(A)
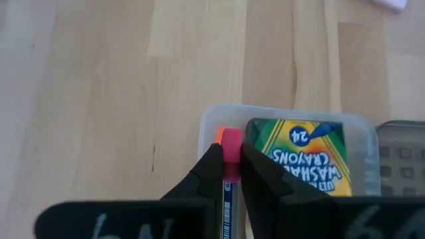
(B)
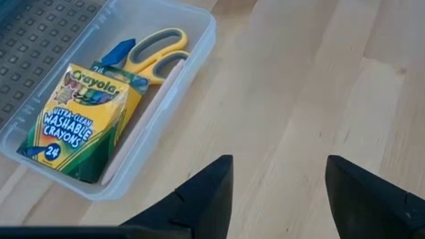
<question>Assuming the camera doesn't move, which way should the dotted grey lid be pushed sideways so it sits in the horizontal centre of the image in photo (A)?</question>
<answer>left</answer>
